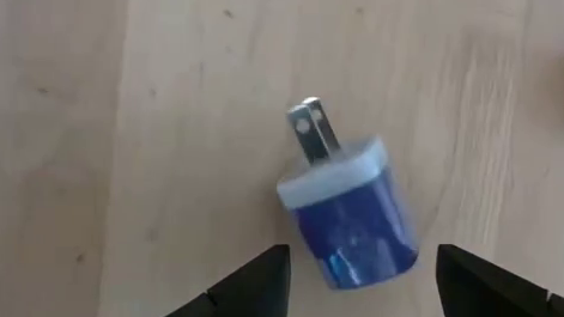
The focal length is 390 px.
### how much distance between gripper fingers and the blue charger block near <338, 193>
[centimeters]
My estimate: 2.4 centimeters.

